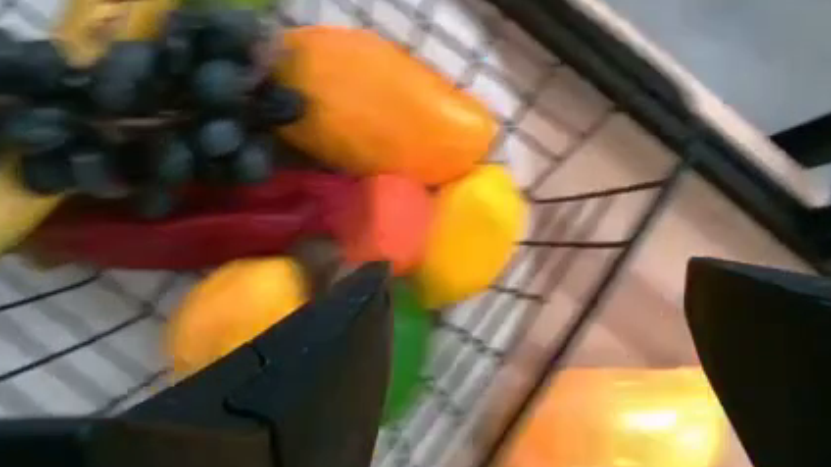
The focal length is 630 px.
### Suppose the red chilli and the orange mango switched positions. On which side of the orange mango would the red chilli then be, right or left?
right

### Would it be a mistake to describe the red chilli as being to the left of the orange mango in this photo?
no

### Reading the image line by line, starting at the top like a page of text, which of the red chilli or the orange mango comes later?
the red chilli

